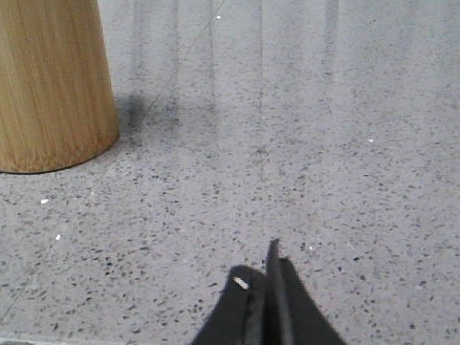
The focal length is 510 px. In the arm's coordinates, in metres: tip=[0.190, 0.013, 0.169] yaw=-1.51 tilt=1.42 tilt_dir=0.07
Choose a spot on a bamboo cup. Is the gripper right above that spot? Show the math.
Bamboo cup: pixel (27, 48)
Where the gripper would land: below the picture
Error right in the picture ≈ -0.111 m
Error up in the picture ≈ 0.160 m
Picture right, in the arm's axes = (cos(yaw), sin(yaw)) = (cos(-1.51), sin(-1.51)) = (0.061, -0.998)
Picture up, in the arm's axes = (-sin(yaw), cos(yaw)) = (0.998, 0.061)
Move = error right · picture right + error up · picture up = -0.111 · (0.061, -0.998) + 0.160 · (0.998, 0.061) = (0.153, 0.121) m
Goal = tip + move = (0.190, 0.013) + (0.153, 0.121) = (0.343, 0.134) m
Distance to move = √(0.153² + 0.121²) = 0.195 m
Lined up (within 0.02 m)? 0.195 ≥ 0.02, so no
